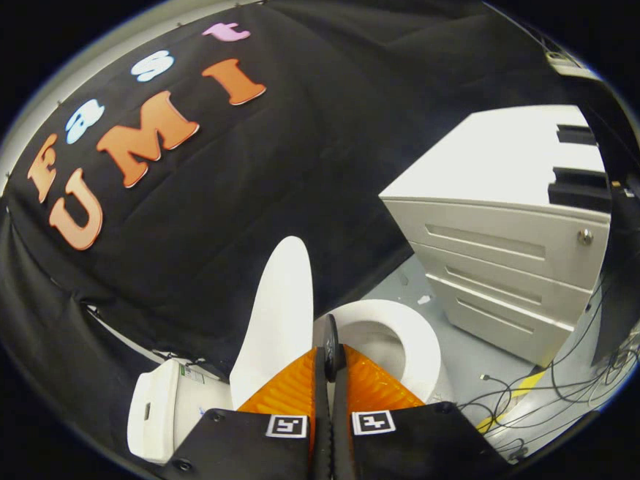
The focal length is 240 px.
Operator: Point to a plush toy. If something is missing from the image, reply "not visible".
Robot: not visible
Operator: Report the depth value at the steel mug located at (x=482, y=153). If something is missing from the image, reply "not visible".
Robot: not visible
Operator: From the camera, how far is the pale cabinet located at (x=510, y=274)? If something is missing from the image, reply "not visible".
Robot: 31.7 centimetres
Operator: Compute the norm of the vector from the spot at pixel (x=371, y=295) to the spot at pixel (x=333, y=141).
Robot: 97.3 centimetres
